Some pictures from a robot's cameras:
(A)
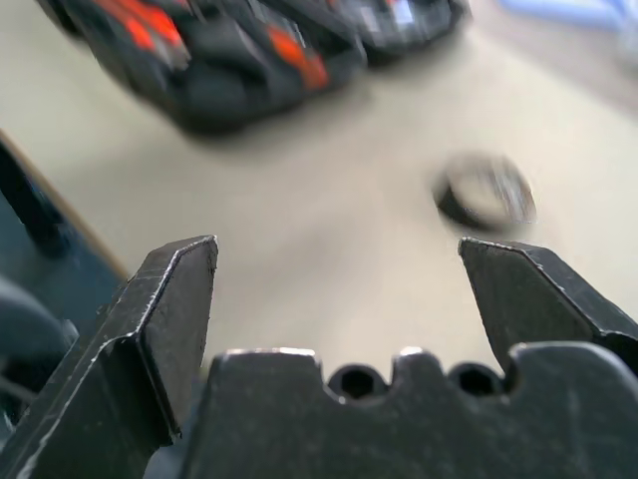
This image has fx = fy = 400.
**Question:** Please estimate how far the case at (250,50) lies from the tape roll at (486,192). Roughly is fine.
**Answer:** approximately 155 mm

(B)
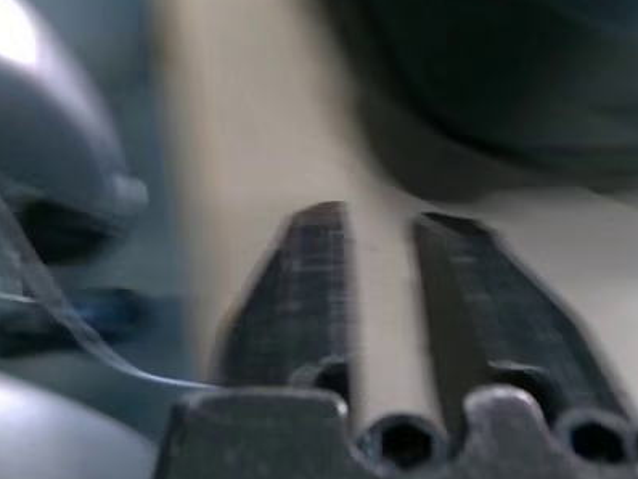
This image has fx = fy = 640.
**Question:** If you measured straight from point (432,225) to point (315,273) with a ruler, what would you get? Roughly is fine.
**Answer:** approximately 25 mm

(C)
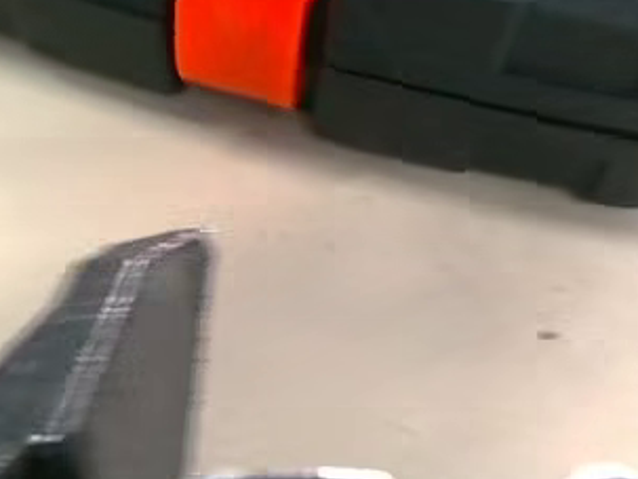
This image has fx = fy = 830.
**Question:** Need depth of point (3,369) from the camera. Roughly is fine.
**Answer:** approximately 70 mm

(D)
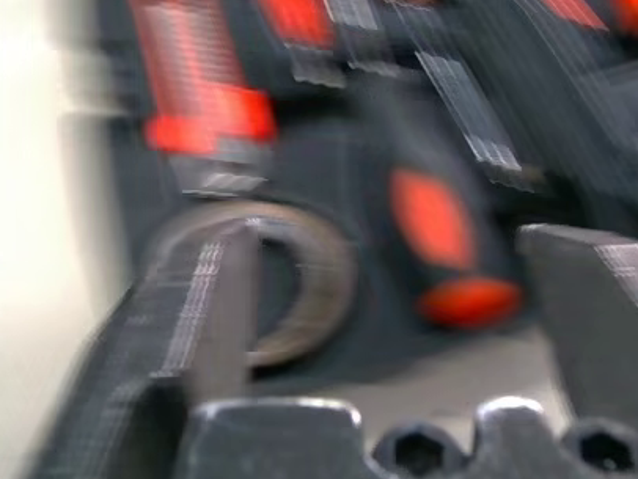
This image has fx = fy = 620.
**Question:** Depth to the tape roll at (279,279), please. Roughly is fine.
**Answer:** approximately 175 mm

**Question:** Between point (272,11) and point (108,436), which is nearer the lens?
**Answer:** point (108,436)

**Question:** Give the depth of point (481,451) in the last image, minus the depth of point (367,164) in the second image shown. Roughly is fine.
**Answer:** -77 mm

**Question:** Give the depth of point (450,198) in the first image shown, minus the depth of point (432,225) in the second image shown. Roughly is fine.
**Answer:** 122 mm

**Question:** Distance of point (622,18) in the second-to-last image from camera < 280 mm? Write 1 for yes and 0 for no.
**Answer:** 1

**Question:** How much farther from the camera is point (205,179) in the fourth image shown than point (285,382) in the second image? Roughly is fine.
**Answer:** 126 mm

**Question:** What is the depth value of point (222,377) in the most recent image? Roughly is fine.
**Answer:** approximately 77 mm

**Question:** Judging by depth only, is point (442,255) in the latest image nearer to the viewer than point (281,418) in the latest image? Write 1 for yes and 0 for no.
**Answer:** 0

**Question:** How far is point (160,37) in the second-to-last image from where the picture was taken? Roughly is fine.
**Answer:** approximately 195 mm

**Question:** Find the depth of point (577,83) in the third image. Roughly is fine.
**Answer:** approximately 172 mm

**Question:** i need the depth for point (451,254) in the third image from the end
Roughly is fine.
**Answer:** approximately 82 mm

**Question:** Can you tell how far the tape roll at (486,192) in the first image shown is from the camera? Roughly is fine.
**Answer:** approximately 220 mm

